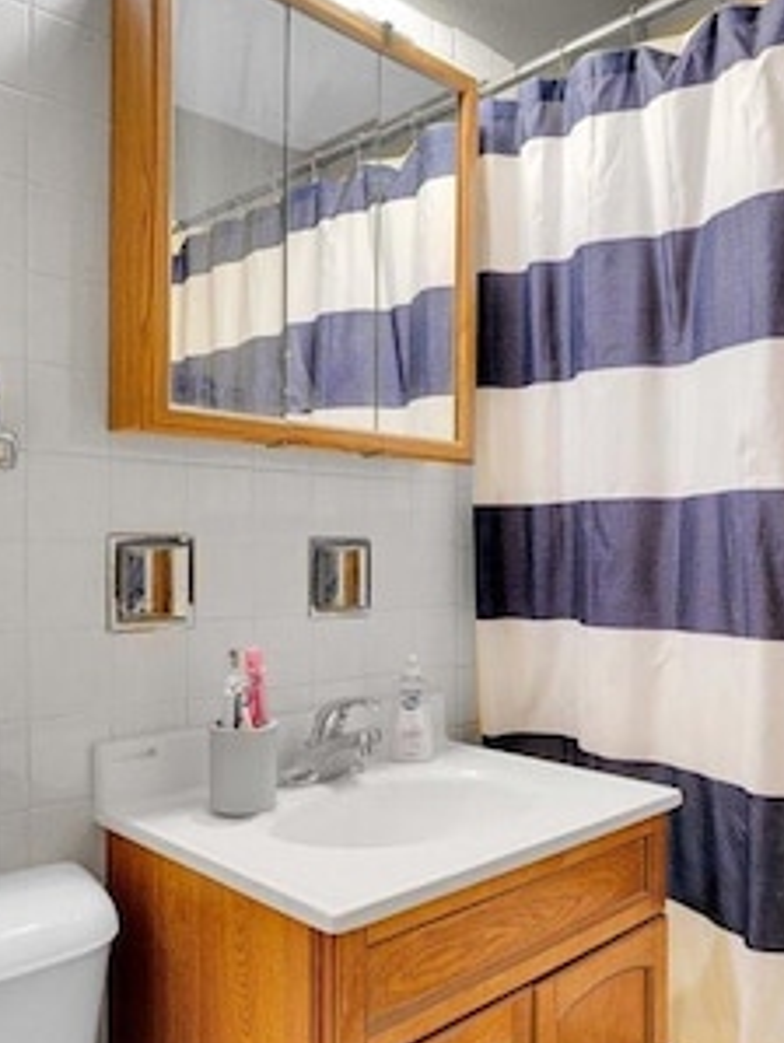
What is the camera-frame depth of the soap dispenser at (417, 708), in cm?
148.8
